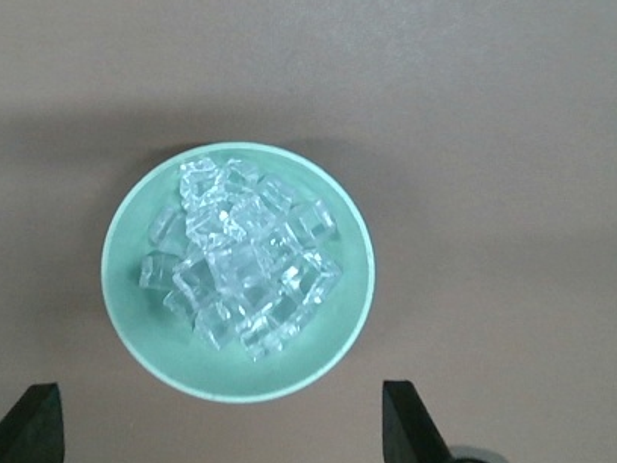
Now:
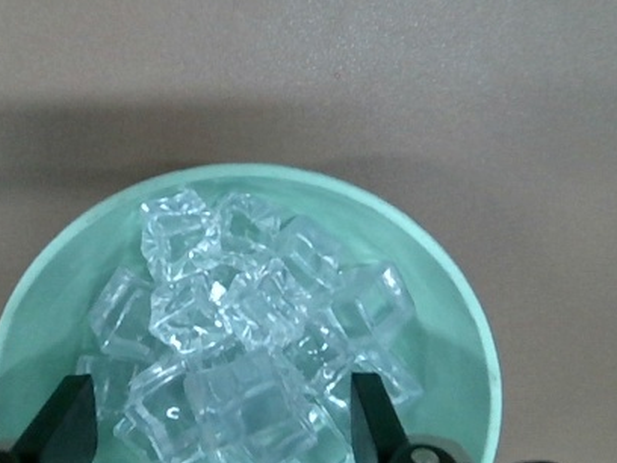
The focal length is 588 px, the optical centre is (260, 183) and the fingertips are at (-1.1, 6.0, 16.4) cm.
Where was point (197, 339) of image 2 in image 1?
[211, 242]
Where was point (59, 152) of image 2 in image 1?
[128, 137]
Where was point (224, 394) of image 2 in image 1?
[227, 268]
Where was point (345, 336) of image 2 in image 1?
[296, 239]
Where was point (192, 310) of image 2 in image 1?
[209, 223]
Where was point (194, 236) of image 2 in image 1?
[209, 182]
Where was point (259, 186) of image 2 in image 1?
[246, 155]
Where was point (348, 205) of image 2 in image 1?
[298, 166]
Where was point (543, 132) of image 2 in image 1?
[415, 122]
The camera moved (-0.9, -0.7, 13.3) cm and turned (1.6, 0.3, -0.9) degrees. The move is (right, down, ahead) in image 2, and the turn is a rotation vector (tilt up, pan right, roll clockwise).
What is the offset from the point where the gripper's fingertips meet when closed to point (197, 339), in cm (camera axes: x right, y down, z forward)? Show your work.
In image 1: (211, 242)
Lens distortion: small
With the camera's turn undone = (211, 242) rotated by (-1.6, -0.3, 0.9) degrees = (207, 258)
Disparity in y = 258 - 339 = -81 px
Pixels from centre = 258 - 183 = 75 px
Depth = (focal length · move down - pixels from centre · move ahead) / disparity = (588 · (-0.7) - 75 · 13.3) / (-81) = (-411.6 - 997.5) / (-81) = -1409.1 / (-81) = 17.4 cm
Right of the camera = (x - centre x) · depth / focal length = (197 - 260) · 17.4 / 588 = -1.9 cm
Down from the camera = (y - centre y) · depth / focal length = (339 - 183) · 17.4 / 588 = 4.6 cm
From the fingertips = (right, down, depth) - fingertips = (-1.9, 4.6, 17.4) - (-1.1, 6.0, 16.4) = (-0.8, -1.4, 1.0) cm
If I closed now, would that point be between the fingertips? maybe
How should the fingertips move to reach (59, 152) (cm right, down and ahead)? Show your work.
In image 1: (128, 137)
Lens distortion: small
With the camera's turn undone = (128, 137) rotated by (-1.6, -0.3, 0.9) degrees = (126, 151)
Disparity in x = 126 - 59 = 67 px
Pixels from centre = 126 - 260 = -134 px
Depth = (focal length · move right - pixels from centre · move ahead) / disparity = (588 · (-0.9) - (-134) · 13.3) / 67 = (-529.2 - (-1782.2)) / 67 = 1253 / 67 = 18.7 cm
Right of the camera = (x - centre x) · depth / focal length = (59 - 260) · 18.7 / 588 = -6.4 cm
Down from the camera = (y - centre y) · depth / focal length = (152 - 183) · 18.7 / 588 = -1.0 cm
From the fingertips = (right, down, depth) - fingertips = (-6.4, -1.0, 18.7) - (-1.1, 6.0, 16.4) = (-5.3, -7.0, 2.3) cm
If I closed now, would that point be between the fingertips? no
